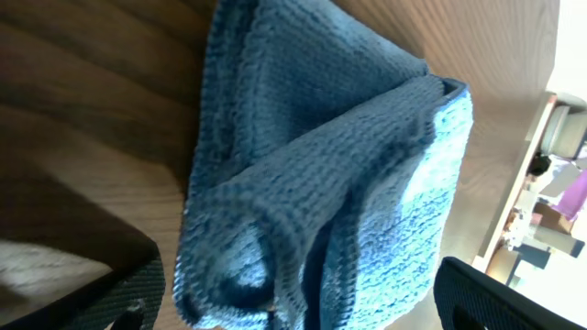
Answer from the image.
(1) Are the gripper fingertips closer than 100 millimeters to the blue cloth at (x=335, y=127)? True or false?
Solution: True
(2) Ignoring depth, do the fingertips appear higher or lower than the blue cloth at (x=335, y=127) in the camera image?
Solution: Lower
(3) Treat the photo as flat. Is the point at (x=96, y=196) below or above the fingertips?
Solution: Above
